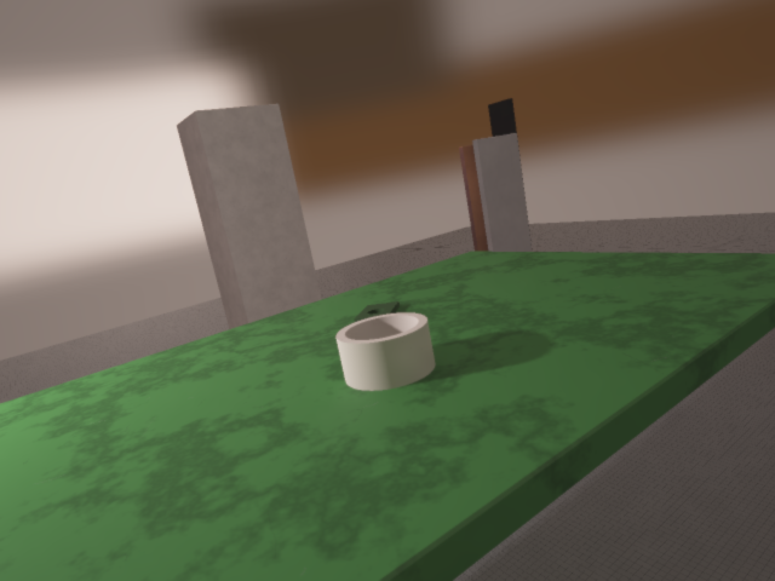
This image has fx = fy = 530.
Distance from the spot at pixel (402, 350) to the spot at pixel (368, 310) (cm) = 29
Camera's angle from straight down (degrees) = 78
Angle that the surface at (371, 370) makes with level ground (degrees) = 90
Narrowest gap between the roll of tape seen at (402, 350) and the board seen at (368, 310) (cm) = 15
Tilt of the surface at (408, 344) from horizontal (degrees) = 90
